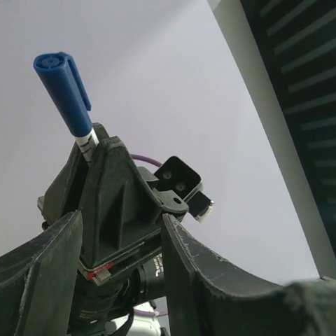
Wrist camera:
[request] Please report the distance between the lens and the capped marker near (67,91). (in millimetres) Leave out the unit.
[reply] 110
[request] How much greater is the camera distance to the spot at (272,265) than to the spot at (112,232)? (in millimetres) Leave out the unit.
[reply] 659
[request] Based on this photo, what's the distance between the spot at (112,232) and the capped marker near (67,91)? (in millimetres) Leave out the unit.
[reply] 100
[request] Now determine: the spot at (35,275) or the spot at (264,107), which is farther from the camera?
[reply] spot at (264,107)
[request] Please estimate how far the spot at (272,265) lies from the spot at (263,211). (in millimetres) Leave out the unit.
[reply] 148
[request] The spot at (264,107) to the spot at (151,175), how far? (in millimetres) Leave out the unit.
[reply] 2368
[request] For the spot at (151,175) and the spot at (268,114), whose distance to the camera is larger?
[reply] spot at (268,114)
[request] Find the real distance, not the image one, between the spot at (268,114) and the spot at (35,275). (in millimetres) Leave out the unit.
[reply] 2552
